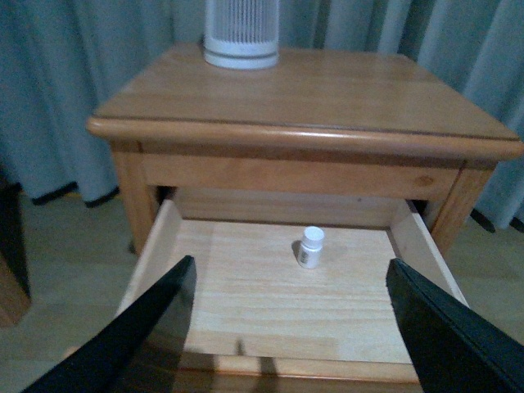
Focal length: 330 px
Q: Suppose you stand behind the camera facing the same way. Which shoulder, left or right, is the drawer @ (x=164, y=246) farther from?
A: right
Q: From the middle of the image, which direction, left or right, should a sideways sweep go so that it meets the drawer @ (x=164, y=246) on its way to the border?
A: left
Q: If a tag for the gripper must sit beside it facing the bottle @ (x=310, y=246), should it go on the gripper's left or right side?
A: right
